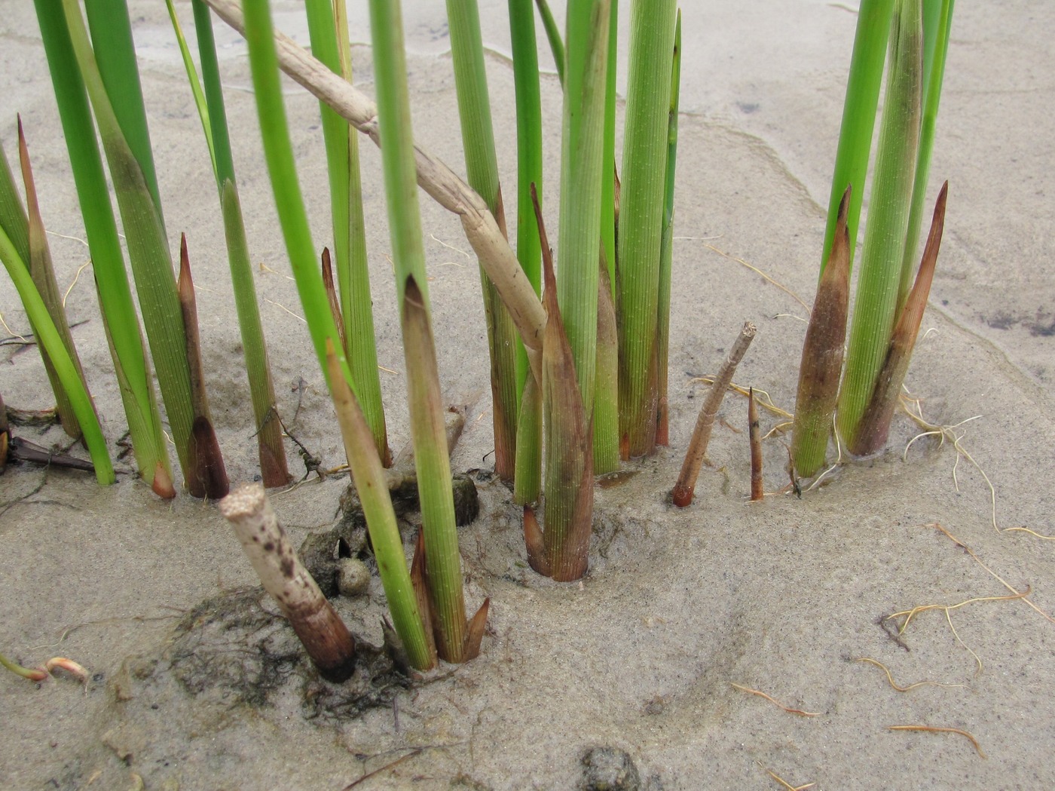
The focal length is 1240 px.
Input: Out of the brown leaf sheath at <823, 354> and the dark organic clump at <268, 661>, which is closer in?
Output: The dark organic clump
Input: The brown leaf sheath at <823, 354> length? (in inches)
Output: Approximately 4.3 inches
Input: How far off is the bulrush shoot at <562, 451> from the green plant stem at <666, 258>? (in inches)
Output: Approximately 3.7 inches
Input: Is the breadth of the brown leaf sheath at <823, 354> smaller than 1.2 inches?
Output: Yes
Input: Please estimate the real-world length of the bulrush shoot at <562, 451>, taking its longest visible dimension. (in inches)
Output: Approximately 4.9 inches
